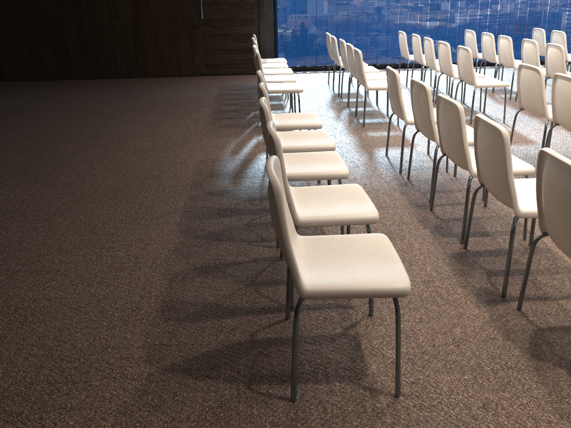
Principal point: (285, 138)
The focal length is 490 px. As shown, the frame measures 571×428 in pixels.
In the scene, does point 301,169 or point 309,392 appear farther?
point 301,169

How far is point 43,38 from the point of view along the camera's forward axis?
9156 mm

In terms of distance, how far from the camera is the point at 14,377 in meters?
2.06

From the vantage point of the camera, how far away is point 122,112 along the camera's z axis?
22.1 ft

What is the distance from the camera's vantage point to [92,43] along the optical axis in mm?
9248

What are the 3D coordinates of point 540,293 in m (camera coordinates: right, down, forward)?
(1.34, 0.82, 2.56)

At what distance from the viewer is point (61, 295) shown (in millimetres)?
2621

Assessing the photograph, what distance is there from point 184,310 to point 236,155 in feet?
8.14

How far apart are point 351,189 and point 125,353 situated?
1397 millimetres

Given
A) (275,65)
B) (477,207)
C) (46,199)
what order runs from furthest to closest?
(275,65), (46,199), (477,207)

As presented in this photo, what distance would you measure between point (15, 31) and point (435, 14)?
8.07 meters

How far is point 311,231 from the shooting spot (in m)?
3.28

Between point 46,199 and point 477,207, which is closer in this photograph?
point 477,207

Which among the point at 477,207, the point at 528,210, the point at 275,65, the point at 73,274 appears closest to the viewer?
the point at 528,210

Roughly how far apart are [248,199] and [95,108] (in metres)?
4.08

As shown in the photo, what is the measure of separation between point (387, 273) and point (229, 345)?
0.83m

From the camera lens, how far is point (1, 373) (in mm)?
2086

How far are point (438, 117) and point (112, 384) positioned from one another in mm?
2455

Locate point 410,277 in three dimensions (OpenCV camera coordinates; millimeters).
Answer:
(700, 776, 2733)

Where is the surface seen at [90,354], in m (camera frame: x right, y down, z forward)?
(-0.87, 0.97, 2.19)

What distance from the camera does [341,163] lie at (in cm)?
320

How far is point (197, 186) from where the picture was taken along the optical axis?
4083 mm
